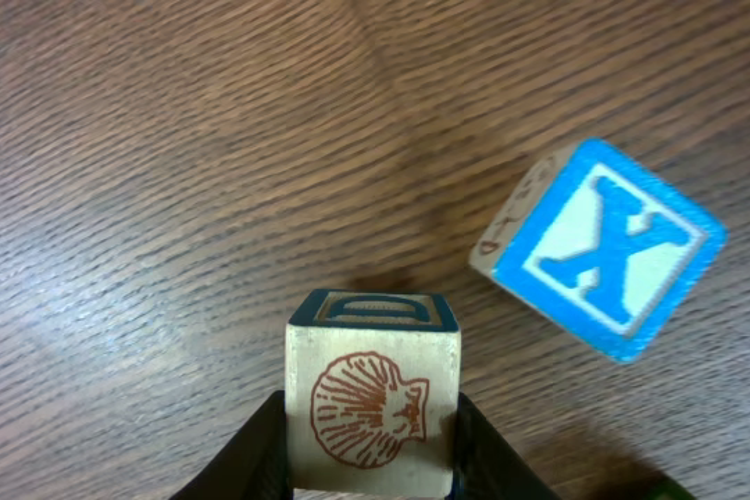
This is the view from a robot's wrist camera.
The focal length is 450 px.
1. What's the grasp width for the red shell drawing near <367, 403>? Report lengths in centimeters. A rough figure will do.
2 centimeters
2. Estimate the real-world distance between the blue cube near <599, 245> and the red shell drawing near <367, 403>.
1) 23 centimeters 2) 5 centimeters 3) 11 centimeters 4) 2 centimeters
2
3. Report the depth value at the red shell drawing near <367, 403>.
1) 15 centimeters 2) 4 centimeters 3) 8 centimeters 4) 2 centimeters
3
